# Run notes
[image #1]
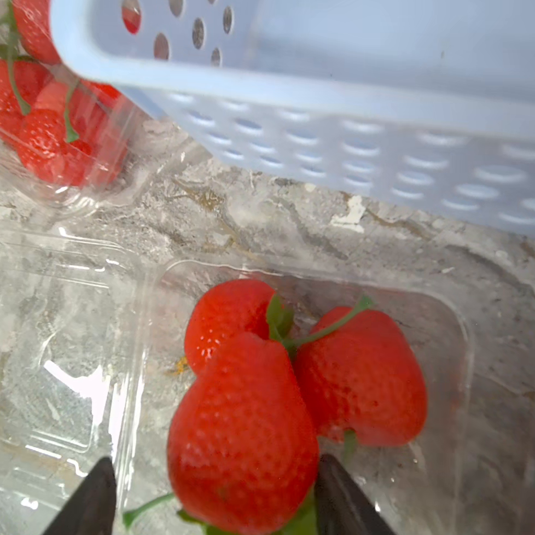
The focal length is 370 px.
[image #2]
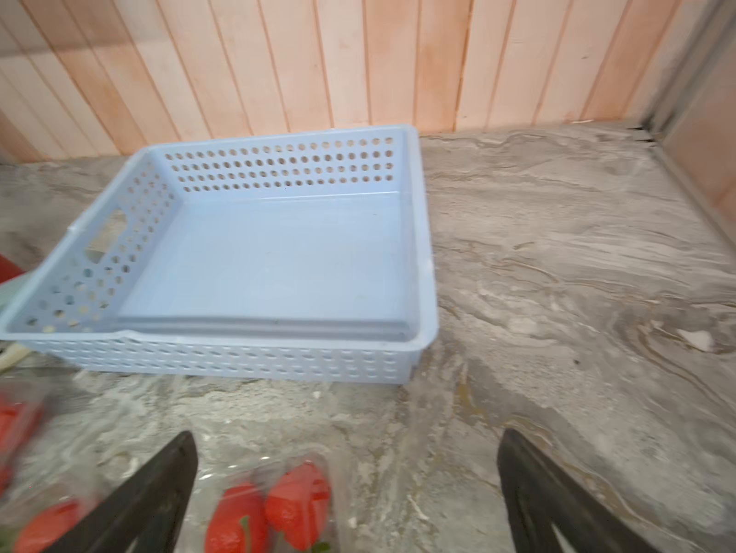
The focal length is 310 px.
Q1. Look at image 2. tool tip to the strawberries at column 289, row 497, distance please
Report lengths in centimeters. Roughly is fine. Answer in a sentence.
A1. The gap between the jaw tips and the strawberries at column 289, row 497 is about 14 centimetres.

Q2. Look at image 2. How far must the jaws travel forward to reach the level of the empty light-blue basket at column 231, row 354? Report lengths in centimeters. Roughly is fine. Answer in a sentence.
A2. The fingertips would draw level with the empty light-blue basket at column 231, row 354 after a forward move of 13 centimetres.

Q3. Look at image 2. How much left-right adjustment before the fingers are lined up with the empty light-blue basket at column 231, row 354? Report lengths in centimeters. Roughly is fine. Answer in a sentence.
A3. The left/right displacement of the empty light-blue basket at column 231, row 354 relative to the tool tip is 10 centimetres left.

